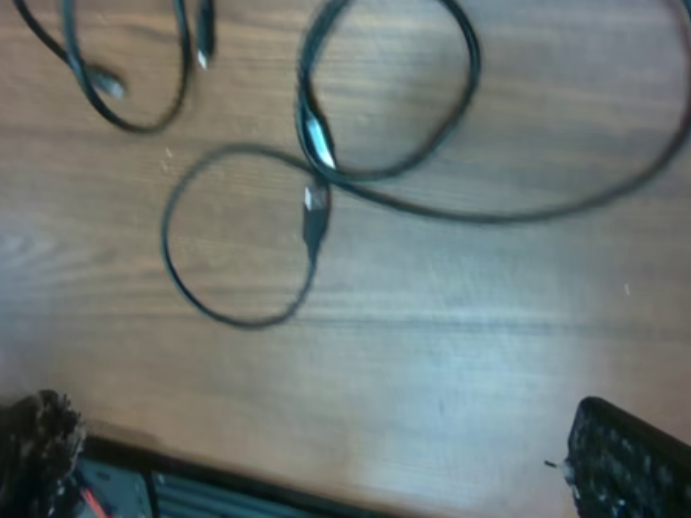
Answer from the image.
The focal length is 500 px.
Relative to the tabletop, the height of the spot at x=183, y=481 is 2 centimetres.
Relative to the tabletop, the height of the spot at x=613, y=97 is 0 centimetres.
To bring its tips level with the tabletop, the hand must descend 21 centimetres.
